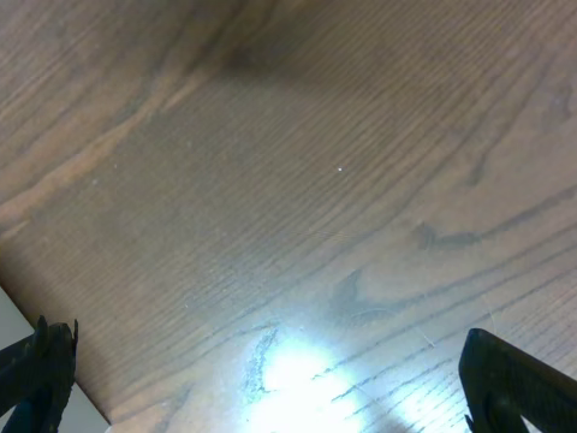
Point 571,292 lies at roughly 287 millimeters from the camera.
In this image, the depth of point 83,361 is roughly 303 millimeters.
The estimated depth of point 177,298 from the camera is 298 millimeters.
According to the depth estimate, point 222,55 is 286 millimeters from the camera.
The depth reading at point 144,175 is 293 millimeters.
